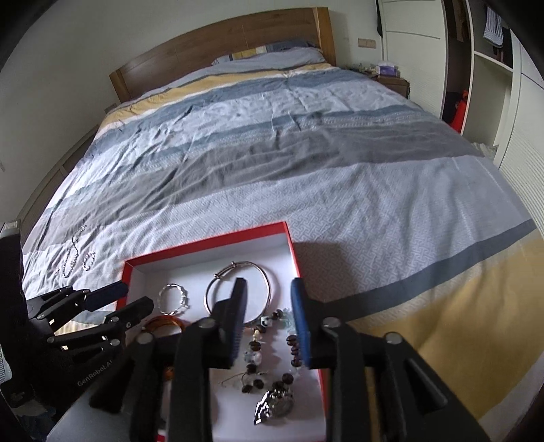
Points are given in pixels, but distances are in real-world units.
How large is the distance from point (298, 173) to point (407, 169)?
17.6 cm

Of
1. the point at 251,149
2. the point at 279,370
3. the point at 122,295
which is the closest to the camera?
the point at 279,370

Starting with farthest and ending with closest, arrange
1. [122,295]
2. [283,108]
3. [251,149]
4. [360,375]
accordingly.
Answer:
[283,108] → [251,149] → [122,295] → [360,375]

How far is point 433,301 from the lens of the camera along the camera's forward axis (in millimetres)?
146

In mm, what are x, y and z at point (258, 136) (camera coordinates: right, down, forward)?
(-24, -198, 417)

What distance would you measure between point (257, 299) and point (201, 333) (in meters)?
0.132

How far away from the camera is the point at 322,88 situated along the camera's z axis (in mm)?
616

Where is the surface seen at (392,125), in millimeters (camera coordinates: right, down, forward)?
(279, -233, 368)

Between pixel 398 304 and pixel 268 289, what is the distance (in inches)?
5.09

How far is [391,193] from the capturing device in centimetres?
24.2

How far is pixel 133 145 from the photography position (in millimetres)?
619

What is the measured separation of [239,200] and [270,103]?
0.440 meters

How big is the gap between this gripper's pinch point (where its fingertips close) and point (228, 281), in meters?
0.099

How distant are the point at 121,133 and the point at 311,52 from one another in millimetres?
1275

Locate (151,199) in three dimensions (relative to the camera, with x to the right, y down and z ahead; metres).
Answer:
(-0.225, -0.057, 0.350)

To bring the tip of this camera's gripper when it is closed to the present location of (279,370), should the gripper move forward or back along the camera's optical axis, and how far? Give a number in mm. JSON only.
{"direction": "forward", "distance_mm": 22}

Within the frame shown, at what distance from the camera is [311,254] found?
215mm

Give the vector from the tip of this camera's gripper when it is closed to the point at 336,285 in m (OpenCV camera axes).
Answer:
(0.064, 0.018, 0.060)

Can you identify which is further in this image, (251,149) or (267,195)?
(251,149)

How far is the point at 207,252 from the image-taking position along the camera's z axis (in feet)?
0.724

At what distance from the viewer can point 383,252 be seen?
0.196m

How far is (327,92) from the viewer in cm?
57.7

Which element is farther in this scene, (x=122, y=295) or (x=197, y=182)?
(x=197, y=182)

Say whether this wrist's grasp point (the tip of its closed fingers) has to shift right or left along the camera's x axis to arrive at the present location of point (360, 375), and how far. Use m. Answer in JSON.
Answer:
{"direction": "right", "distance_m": 0.027}

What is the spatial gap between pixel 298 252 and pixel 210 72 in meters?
1.388

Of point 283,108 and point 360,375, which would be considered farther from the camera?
point 283,108

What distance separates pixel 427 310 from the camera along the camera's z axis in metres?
0.144
